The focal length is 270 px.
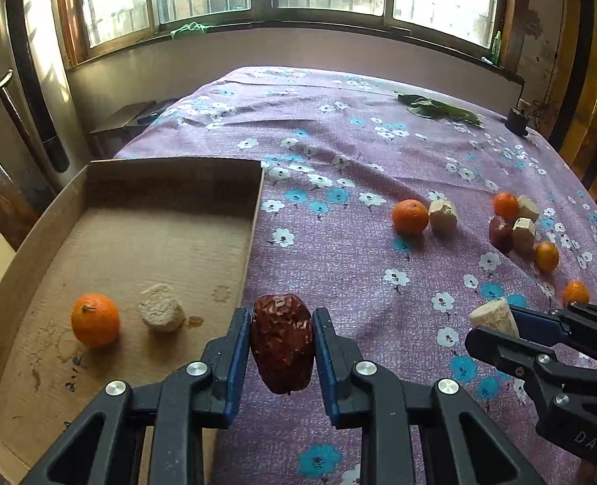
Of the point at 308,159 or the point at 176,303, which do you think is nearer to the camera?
the point at 176,303

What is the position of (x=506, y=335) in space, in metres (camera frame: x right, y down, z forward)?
(0.108, 0.047, 0.104)

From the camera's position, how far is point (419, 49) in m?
0.940

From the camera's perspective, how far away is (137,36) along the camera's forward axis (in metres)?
1.064

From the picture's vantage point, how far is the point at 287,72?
1.919 ft

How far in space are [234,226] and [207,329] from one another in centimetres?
9.6

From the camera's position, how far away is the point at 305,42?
101.8cm

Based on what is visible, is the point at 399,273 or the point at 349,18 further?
the point at 349,18

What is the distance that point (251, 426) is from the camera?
0.429 feet

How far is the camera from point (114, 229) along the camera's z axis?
215 millimetres

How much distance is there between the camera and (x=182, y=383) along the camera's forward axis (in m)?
0.069

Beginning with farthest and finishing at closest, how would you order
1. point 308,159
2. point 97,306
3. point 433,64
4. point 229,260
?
point 433,64 > point 308,159 > point 229,260 > point 97,306

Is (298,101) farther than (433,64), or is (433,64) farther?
(433,64)

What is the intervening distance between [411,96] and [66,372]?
661 mm

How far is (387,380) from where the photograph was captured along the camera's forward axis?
73mm

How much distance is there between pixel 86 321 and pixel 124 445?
0.116 meters

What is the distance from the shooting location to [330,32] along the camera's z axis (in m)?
0.965

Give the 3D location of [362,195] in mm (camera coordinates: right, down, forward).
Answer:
(66, -48, 269)

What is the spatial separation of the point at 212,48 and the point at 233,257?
134.9 centimetres

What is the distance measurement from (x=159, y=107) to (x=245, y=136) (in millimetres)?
1183

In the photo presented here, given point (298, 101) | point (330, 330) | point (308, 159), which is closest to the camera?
point (330, 330)

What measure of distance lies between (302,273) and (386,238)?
0.270 ft

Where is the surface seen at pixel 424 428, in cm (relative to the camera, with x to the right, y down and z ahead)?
(4.0, 5.7, 6.3)
